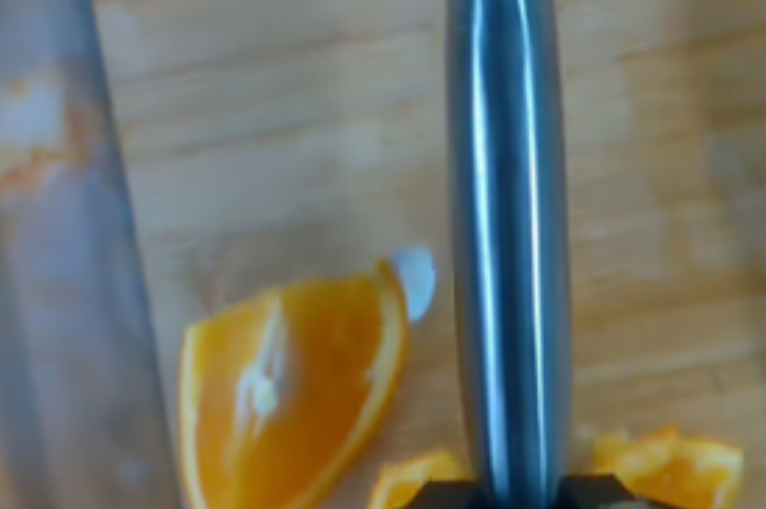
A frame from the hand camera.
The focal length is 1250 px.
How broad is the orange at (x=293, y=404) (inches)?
approximately 1.9 inches
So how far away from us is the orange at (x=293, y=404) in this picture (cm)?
approximately 27.1 centimeters
